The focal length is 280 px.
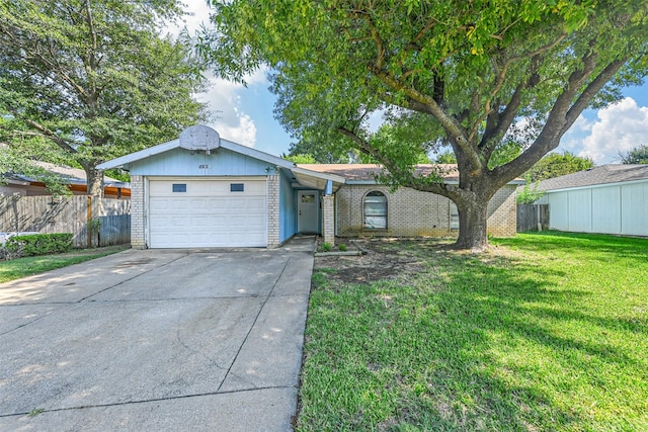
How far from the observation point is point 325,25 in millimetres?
4672

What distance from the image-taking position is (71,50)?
1054 centimetres

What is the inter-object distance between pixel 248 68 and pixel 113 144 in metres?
8.39

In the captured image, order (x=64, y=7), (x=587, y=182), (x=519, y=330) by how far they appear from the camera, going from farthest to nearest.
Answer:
(x=587, y=182), (x=64, y=7), (x=519, y=330)

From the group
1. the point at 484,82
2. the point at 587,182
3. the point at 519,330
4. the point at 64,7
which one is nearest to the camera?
the point at 519,330

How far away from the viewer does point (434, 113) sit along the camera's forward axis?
268 inches

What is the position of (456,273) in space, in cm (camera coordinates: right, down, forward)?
(285, 124, 594)

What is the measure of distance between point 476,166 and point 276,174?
19.7ft

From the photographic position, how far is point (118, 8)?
10852 millimetres

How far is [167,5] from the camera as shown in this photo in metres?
11.5

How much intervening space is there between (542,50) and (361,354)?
21.2ft

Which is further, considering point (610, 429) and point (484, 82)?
point (484, 82)

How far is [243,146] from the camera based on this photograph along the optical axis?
841cm

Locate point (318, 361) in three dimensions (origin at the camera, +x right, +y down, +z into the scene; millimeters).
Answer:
(-52, 1362, 2576)

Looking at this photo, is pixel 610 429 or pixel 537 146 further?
pixel 537 146

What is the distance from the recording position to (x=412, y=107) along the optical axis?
719cm

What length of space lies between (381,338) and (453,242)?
8877mm

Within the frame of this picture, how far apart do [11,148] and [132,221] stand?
488 cm

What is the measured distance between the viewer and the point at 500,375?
2359 millimetres

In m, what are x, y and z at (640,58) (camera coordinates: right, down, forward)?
(6.79, -3.39, 5.92)

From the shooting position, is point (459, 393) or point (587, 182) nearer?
point (459, 393)

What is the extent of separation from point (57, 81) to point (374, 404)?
51.1 ft

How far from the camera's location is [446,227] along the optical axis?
42.6 ft
